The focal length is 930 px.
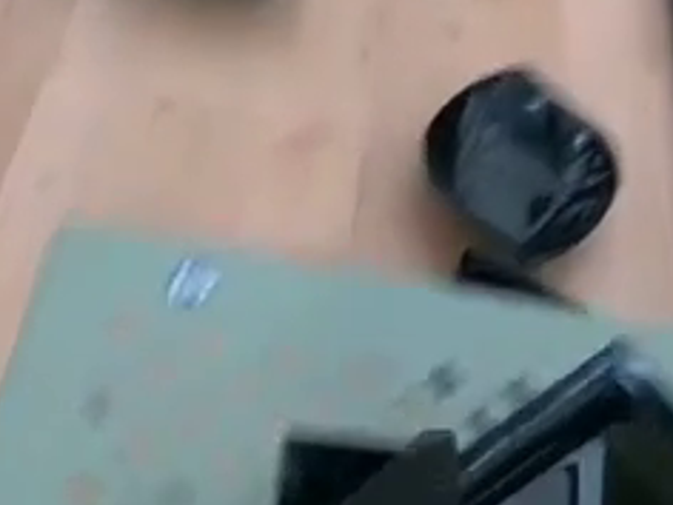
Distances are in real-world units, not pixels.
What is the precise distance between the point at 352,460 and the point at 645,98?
1.168 ft

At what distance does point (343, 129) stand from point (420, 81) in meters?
0.053

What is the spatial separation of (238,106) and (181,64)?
0.034m

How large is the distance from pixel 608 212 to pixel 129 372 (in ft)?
0.881

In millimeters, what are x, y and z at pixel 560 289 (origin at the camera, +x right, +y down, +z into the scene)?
(98, 16, 395)

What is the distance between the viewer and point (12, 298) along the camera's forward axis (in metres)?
0.356

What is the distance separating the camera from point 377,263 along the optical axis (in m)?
0.388

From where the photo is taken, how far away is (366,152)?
0.422 m

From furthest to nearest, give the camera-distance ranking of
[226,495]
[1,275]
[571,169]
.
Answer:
[571,169] → [1,275] → [226,495]

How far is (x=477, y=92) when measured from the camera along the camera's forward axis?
41.0cm

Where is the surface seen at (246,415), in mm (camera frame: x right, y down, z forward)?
(-17, 31, 178)

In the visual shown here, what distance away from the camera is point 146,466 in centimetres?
17.0

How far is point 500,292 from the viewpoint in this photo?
0.378 meters

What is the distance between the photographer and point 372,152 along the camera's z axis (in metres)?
0.422

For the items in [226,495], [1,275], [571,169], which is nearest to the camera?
[226,495]

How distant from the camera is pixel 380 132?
16.91 inches

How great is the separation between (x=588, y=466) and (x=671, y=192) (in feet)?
1.009

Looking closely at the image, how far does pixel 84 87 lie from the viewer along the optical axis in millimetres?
418

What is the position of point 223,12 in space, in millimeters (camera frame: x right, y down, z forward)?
(-52, -114, 457)

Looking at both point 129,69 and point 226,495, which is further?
point 129,69

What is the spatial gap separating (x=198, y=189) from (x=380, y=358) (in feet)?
0.731

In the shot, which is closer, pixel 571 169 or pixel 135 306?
pixel 135 306

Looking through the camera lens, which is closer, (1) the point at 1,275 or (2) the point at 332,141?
(1) the point at 1,275
